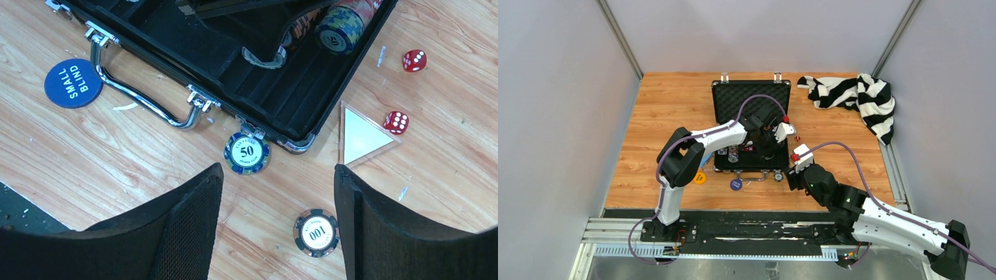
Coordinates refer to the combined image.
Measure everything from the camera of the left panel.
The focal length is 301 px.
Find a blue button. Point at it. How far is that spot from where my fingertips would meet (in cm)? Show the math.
Where the fingertips would meet: pixel (279, 171), depth ≈ 14.9 cm
Blue button: pixel (73, 82), depth ≈ 26.7 cm
Ahead = object depth − fingertip depth = 26.7 − 14.9 = 11.8 cm
Right of the fingertips ≈ -18.9 cm
Down from the fingertips ≈ -6.4 cm
Straight-line distance = √(ahead² + right² + down²) = √(11.8² + (-18.9)² + (-6.4)²) = 23.2 cm
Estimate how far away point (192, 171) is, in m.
0.263
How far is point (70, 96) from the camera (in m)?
0.263
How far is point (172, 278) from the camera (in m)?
0.084
